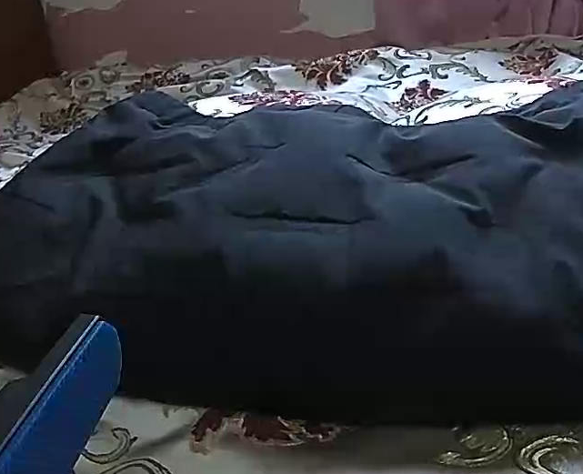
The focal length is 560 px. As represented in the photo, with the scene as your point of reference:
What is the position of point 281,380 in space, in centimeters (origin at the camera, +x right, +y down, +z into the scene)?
(-0.6, 7.7, 29.6)

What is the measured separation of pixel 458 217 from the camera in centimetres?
30.2

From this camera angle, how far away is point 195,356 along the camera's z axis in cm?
31.0

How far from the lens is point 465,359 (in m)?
0.26

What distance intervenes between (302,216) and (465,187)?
9.9 cm

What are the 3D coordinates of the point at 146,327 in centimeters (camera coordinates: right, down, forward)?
(-8.4, 5.4, 31.6)

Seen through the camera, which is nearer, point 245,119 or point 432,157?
point 432,157

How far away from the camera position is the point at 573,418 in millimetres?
248

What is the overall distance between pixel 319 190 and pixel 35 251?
0.672 feet

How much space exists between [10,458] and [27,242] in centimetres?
33.6

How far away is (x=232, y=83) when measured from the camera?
1245mm

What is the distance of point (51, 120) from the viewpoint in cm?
135.6

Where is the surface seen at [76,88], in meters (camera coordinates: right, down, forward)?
(-0.619, -0.402, 1.478)

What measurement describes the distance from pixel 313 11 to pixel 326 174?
1.25 m

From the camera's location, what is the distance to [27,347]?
0.34 meters

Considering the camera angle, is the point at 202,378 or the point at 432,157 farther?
the point at 432,157

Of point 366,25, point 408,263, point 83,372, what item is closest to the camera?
point 83,372

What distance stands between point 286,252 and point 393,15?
126.1 cm

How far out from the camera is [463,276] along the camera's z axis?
0.887 ft

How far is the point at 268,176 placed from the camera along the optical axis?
361 mm

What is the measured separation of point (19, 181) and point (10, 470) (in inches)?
15.88

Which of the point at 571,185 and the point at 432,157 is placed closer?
the point at 571,185

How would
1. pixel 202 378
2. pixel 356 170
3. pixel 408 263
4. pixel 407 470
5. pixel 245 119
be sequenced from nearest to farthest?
pixel 407 470
pixel 408 263
pixel 202 378
pixel 356 170
pixel 245 119
